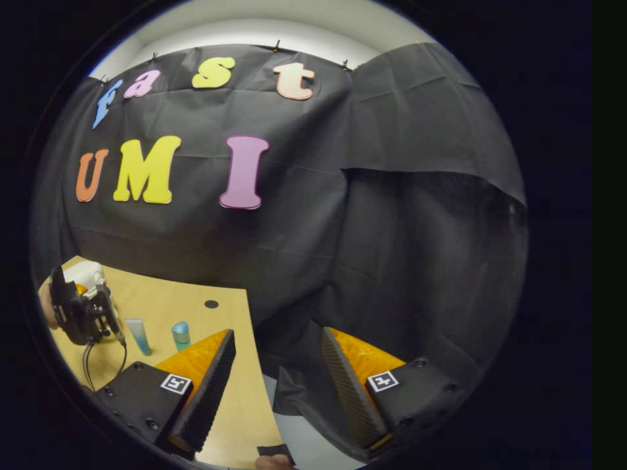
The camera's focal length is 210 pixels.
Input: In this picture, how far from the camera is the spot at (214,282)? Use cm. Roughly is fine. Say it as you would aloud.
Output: Eighty-two centimetres.
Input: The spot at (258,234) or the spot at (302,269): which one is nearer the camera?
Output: The spot at (258,234).
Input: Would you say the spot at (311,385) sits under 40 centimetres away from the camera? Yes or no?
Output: No.
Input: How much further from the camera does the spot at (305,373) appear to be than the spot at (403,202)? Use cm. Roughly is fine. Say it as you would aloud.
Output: Twenty-four centimetres.
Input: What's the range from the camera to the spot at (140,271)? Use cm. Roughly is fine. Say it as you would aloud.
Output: Sixty-six centimetres.
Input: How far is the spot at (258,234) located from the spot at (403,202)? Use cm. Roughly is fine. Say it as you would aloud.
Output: Sixty-three centimetres.
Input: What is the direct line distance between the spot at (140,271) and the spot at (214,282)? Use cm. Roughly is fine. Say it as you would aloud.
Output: Thirty-six centimetres.
